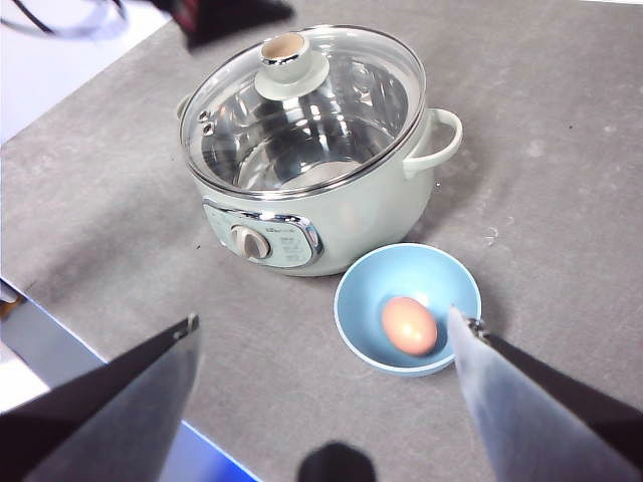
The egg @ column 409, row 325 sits 37.9cm from the camera.
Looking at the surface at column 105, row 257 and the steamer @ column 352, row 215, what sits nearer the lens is the steamer @ column 352, row 215.
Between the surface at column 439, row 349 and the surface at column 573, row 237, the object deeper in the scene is the surface at column 573, row 237.
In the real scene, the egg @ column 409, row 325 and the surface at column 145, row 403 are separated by 30.5cm, point to point.
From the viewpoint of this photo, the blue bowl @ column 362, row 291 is 41.3cm away.
